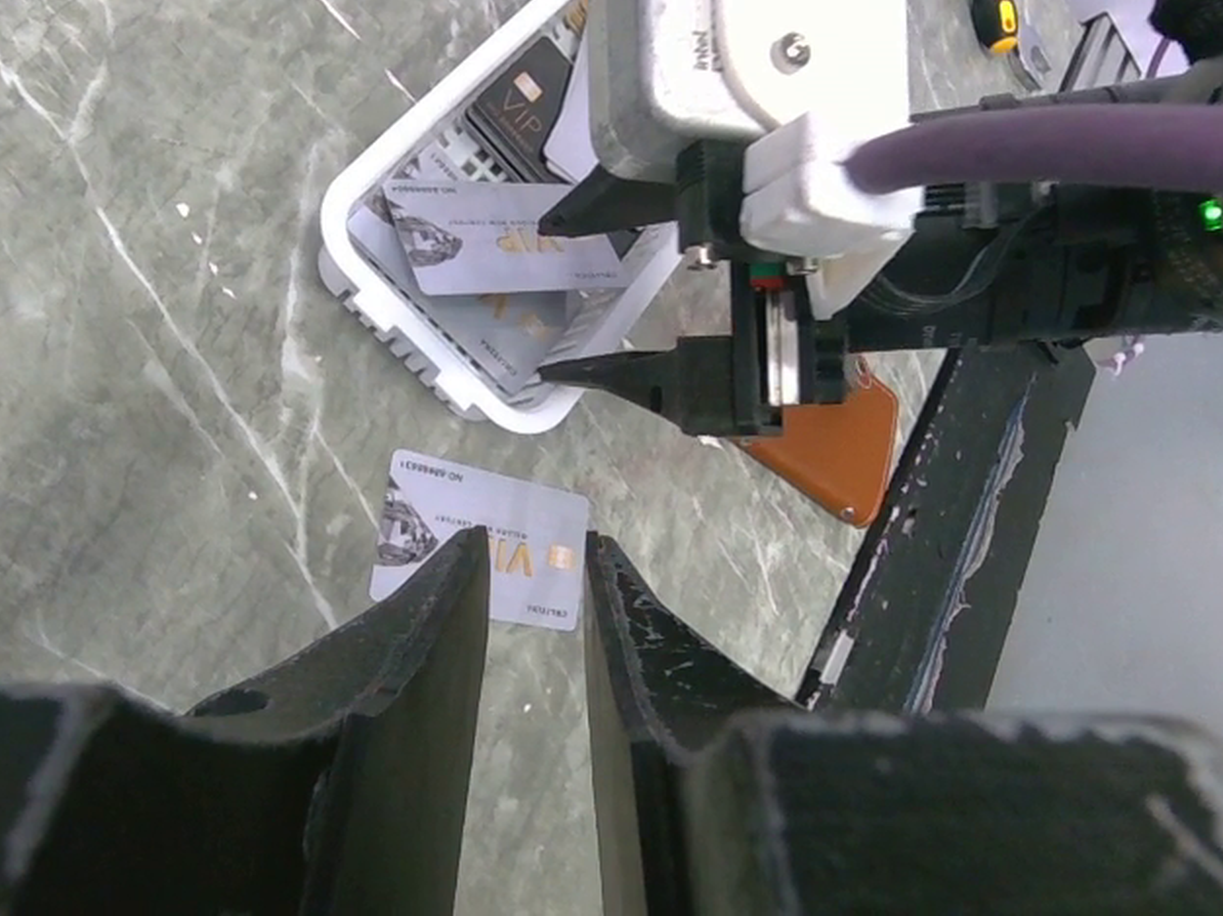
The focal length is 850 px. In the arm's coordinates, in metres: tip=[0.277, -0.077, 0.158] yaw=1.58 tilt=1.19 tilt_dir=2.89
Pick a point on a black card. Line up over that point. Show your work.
Black card: pixel (512, 114)
Where the gripper would land: (302, 593)
Error right in the image ≈ 0.063 m
Error up in the image ≈ 0.189 m
Image right, in the arm's axes = (cos(yaw), sin(yaw)) = (cos(1.58), sin(1.58)) = (-0.009, 1.000)
Image up, in the arm's axes = (-sin(yaw), cos(yaw)) = (-1.000, -0.009)
Move = error right × image right + error up × image up = 0.063 × (-0.009, 1.000) + 0.189 × (-1.000, -0.009) = (-0.190, 0.061) m
New position = tip + move = (0.277, -0.077) + (-0.190, 0.061) = (0.087, -0.016) m
Length of the move = √((-0.190)² + 0.061²) = 0.200 m
Already lined up (within 0.02 m)? 0.200 ≥ 0.02, so no
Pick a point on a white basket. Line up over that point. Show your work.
White basket: pixel (528, 413)
Where the gripper would land: (302, 593)
Error right in the image ≈ 0.063 m
Error up in the image ≈ 0.061 m
Image right, in the arm's axes = (cos(yaw), sin(yaw)) = (cos(1.58), sin(1.58)) = (-0.009, 1.000)
Image up, in the arm's axes = (-sin(yaw), cos(yaw)) = (-1.000, -0.009)
Move = error right × image right + error up × image up = 0.063 × (-0.009, 1.000) + 0.061 × (-1.000, -0.009) = (-0.062, 0.062) m
New position = tip + move = (0.277, -0.077) + (-0.062, 0.062) = (0.215, -0.015) m
Length of the move = √((-0.062)² + 0.062²) = 0.088 m
Already lined up (within 0.02 m)? 0.088 ≥ 0.02, so no
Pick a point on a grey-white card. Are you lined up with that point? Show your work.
Grey-white card: pixel (465, 221)
Where the gripper would land: (302, 593)
Error right in the image ≈ 0.045 m
Error up in the image ≈ 0.138 m
Image right, in the arm's axes = (cos(yaw), sin(yaw)) = (cos(1.58), sin(1.58)) = (-0.009, 1.000)
Image up, in the arm's axes = (-sin(yaw), cos(yaw)) = (-1.000, -0.009)
Move = error right × image right + error up × image up = 0.045 × (-0.009, 1.000) + 0.138 × (-1.000, -0.009) = (-0.138, 0.044) m
New position = tip + move = (0.277, -0.077) + (-0.138, 0.044) = (0.139, -0.033) m
Length of the move = √((-0.138)² + 0.044²) = 0.145 m
Lined up (within 0.02 m)? 0.145 ≥ 0.02, so no
